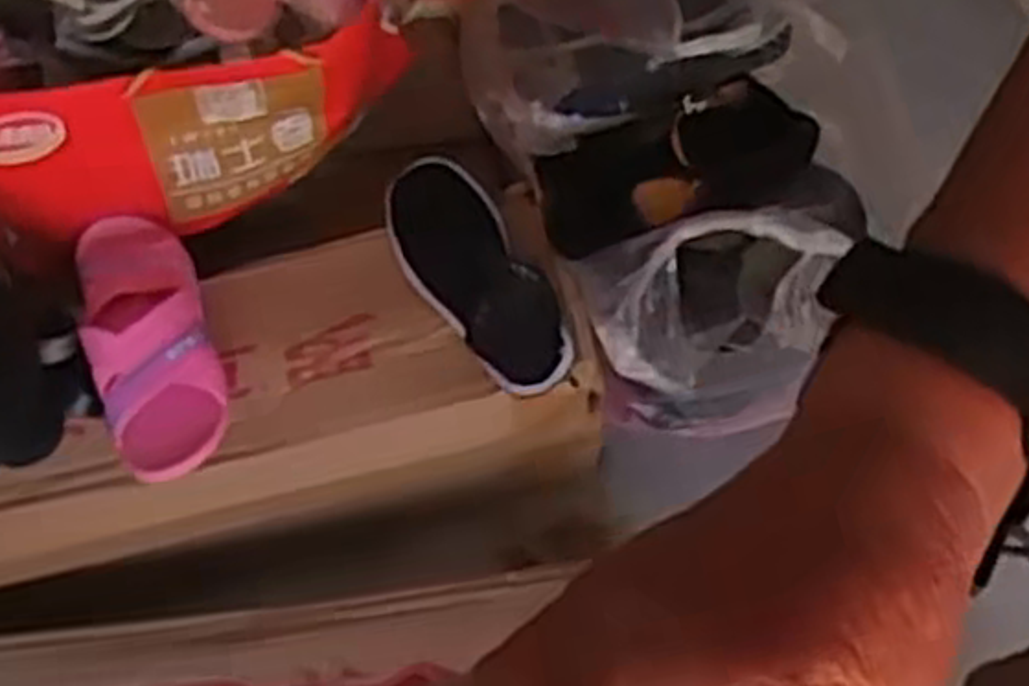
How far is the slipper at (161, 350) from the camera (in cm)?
105.1
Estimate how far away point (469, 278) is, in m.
1.105
